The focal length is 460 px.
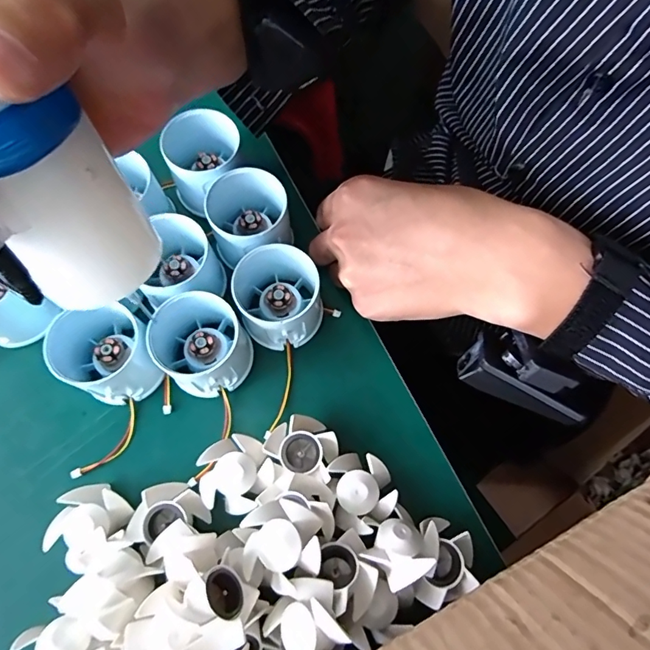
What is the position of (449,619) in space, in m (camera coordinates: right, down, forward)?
(0.056, 0.132, 0.204)

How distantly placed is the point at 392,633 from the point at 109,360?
221 mm

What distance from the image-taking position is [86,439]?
0.288m

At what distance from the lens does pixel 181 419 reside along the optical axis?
0.293 m

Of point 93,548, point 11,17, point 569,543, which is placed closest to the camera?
point 11,17

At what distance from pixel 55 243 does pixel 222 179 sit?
0.146 metres

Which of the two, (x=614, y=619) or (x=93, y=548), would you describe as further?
(x=93, y=548)

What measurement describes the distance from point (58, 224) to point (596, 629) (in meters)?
0.252

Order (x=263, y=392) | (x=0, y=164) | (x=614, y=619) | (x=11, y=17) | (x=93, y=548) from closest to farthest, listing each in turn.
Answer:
1. (x=11, y=17)
2. (x=0, y=164)
3. (x=614, y=619)
4. (x=93, y=548)
5. (x=263, y=392)

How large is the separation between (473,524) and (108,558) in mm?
203

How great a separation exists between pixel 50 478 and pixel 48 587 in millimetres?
61

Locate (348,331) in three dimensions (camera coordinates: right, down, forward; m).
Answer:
(0.016, 0.005, 0.313)

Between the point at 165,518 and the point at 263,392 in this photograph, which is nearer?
the point at 165,518

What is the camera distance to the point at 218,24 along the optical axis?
9.15 inches

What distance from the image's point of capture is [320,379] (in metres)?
0.303

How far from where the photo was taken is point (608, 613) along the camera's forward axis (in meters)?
0.181

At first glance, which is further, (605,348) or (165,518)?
(165,518)

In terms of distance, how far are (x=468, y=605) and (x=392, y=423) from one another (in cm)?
11.0

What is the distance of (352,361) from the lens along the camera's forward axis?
0.308m

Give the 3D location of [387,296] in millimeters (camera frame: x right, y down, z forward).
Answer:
(36, -16, 263)

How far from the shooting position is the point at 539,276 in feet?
0.750

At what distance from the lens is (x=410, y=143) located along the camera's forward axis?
57.5 centimetres

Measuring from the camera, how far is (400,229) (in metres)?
0.249
